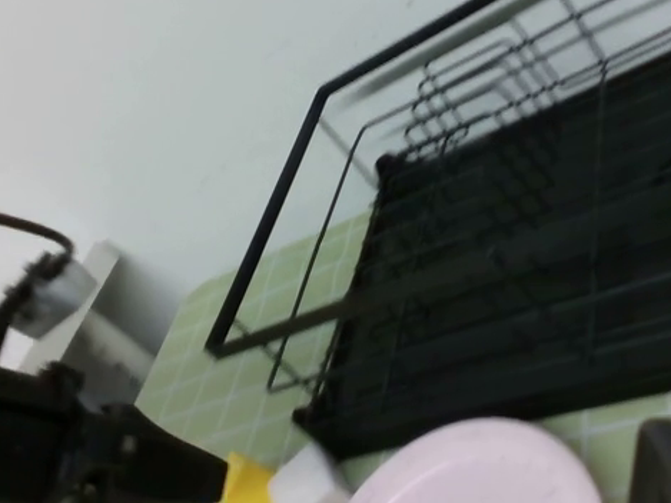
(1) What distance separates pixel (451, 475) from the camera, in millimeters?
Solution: Roughly 498 millimeters from the viewpoint.
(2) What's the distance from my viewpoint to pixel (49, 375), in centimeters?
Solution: Close to 40.7 centimeters.
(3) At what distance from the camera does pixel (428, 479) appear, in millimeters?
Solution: Roughly 508 millimeters from the viewpoint.
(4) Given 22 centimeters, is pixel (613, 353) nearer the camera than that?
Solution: No
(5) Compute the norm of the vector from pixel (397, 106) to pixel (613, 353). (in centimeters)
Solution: I'd say 35.7 centimeters.
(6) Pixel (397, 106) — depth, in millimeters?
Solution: Somewhere near 754 millimeters.
